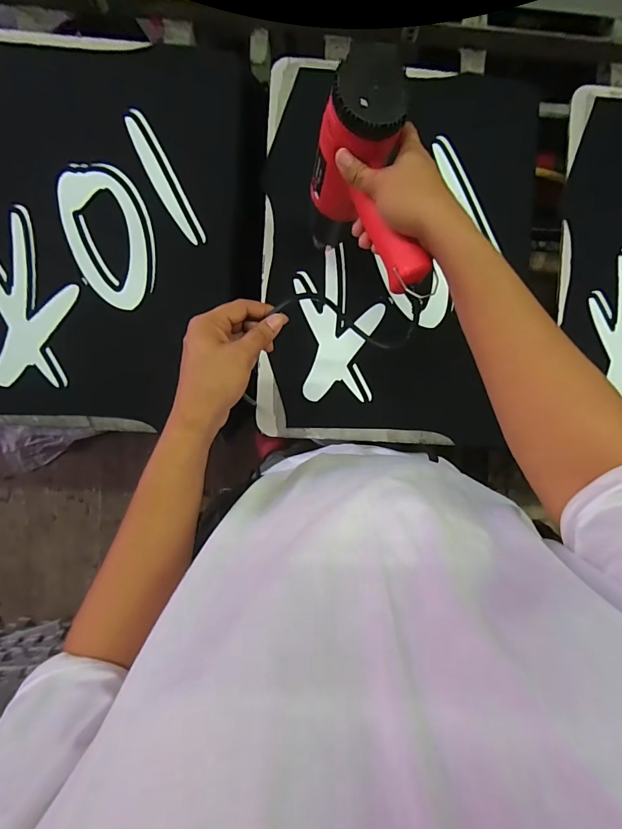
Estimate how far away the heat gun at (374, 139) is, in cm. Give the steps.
Endpoints: (358, 41), (394, 294)
Real size ≈ 28.6 cm
Size in the image = √((394 - 358)² + (294 - 41)²) = 256 px
Focal length ≈ 400 px
Distance from the camera = focal length · real size / size in the image = 400 · 28.6 / 256 = 44.7 cm
